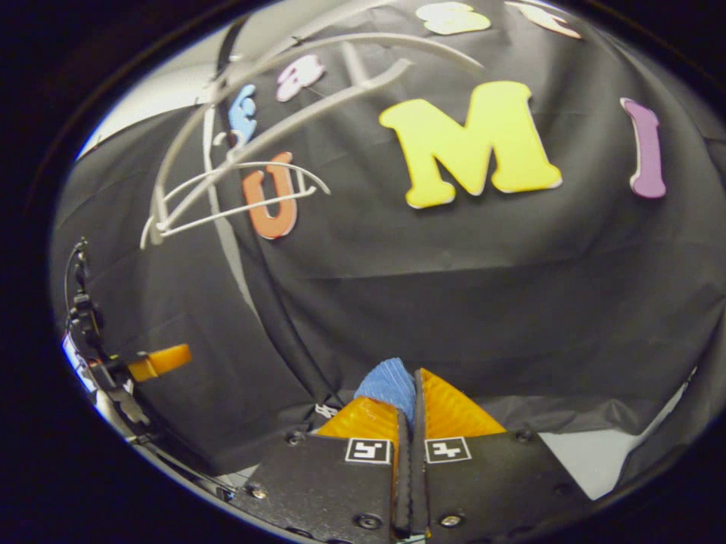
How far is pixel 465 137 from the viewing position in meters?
0.392

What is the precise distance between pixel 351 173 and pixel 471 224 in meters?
0.329

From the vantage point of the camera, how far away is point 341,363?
879mm

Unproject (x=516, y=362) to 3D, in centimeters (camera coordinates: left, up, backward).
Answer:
(-41.5, -28.8, -52.7)

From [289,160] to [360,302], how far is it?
0.547m

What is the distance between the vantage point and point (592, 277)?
354mm

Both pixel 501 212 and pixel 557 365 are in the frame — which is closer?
pixel 501 212

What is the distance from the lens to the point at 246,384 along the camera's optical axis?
36.48 inches

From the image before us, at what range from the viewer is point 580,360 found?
0.429 meters

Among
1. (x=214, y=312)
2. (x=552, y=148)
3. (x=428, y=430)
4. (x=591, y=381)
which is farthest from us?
(x=214, y=312)

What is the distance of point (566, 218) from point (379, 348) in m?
0.663

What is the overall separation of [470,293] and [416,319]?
0.564ft

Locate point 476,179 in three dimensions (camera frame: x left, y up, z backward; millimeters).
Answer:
(-218, 216, -416)

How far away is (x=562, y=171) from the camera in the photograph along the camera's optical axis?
313 mm

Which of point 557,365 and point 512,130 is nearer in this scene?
point 512,130

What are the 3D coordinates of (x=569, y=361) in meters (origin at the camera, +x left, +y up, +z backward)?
(-0.563, -0.290, -0.447)

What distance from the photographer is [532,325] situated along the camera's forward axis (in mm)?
467

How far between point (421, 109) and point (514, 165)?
0.830 feet

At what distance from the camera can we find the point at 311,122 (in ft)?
1.921

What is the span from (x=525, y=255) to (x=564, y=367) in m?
0.427

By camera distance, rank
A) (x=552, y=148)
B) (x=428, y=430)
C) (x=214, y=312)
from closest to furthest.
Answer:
(x=428, y=430) < (x=552, y=148) < (x=214, y=312)

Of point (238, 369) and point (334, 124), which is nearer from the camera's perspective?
point (334, 124)

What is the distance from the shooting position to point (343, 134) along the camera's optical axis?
0.545 meters
